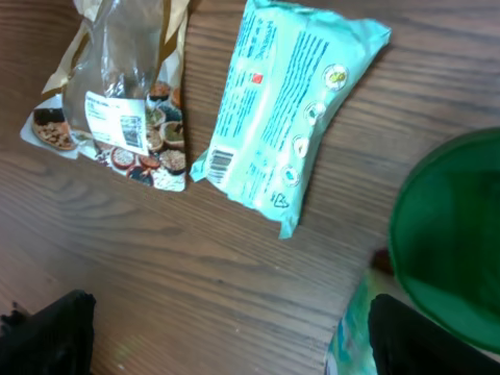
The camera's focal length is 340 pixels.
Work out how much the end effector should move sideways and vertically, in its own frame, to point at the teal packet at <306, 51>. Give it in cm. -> Go 3.3cm to the right and 6.2cm up.
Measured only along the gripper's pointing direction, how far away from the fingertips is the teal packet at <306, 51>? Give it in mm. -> 108mm along the approach axis.
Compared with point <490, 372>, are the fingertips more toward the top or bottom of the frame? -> The fingertips are nearer the top of the frame than point <490, 372>.
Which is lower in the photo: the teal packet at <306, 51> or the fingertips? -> In the photo, the fingertips appear lower than the teal packet at <306, 51>.
